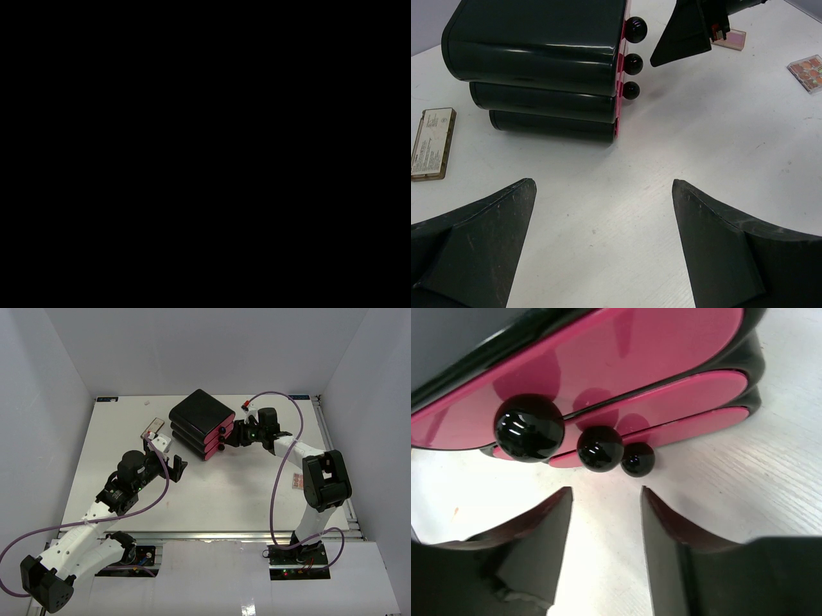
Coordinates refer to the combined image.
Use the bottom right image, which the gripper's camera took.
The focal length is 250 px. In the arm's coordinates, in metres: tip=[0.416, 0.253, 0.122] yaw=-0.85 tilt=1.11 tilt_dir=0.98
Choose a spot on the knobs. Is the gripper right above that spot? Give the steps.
Knobs: at (599, 448)
Where the gripper would land: (659, 498)
Gap right in the picture ≈ -0.002 m
Gap up in the picture ≈ 0.027 m
Picture right, in the arm's axes = (cos(yaw), sin(yaw)) = (cos(-0.85), sin(-0.85)) = (0.660, -0.751)
Picture up, in the arm's axes = (-sin(yaw), cos(yaw)) = (0.751, 0.660)
Move = gap right × picture right + gap up × picture up = -0.002 × (0.660, -0.751) + 0.027 × (0.751, 0.660) = (0.019, 0.019) m
New position = tip + move = (0.416, 0.253) + (0.019, 0.019) = (0.435, 0.272) m
Distance to move = √(0.019² + 0.019²) = 0.027 m
Lined up (within 0.02 m)? 0.027 ≥ 0.02, so no
